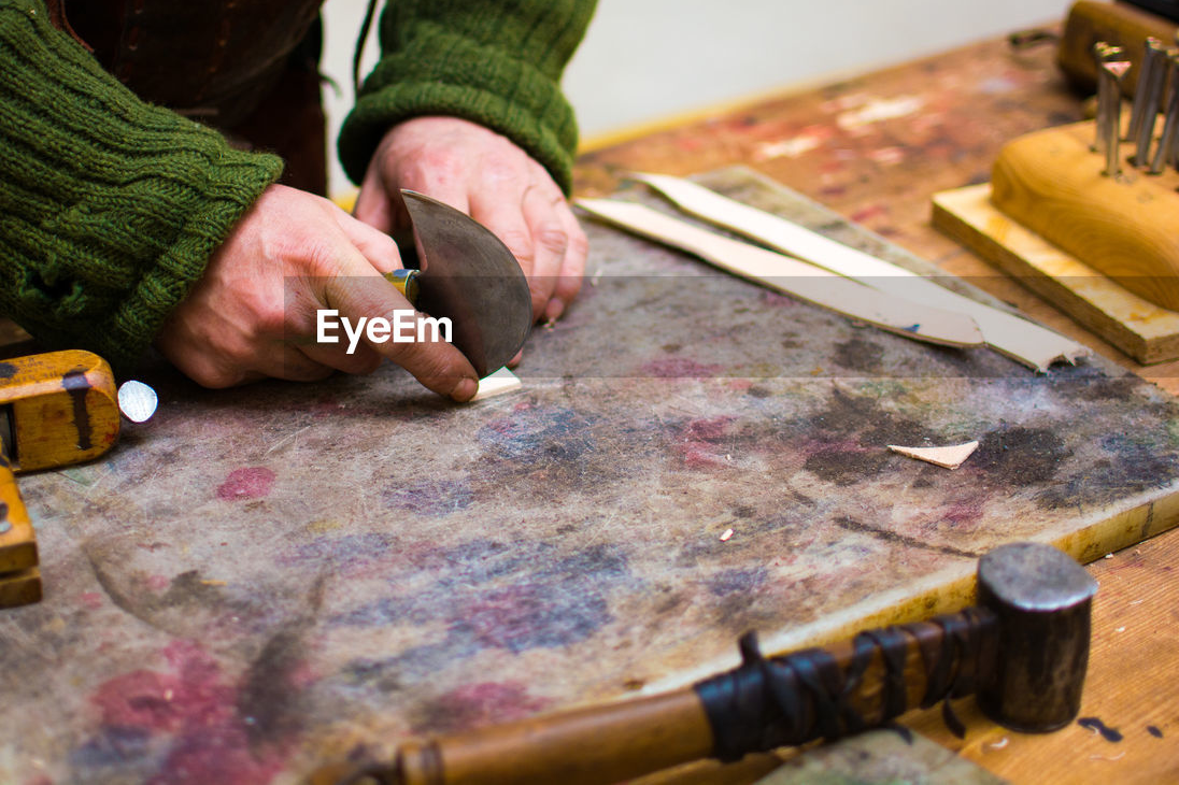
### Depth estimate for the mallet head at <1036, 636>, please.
Its depth is about 60.5 cm.

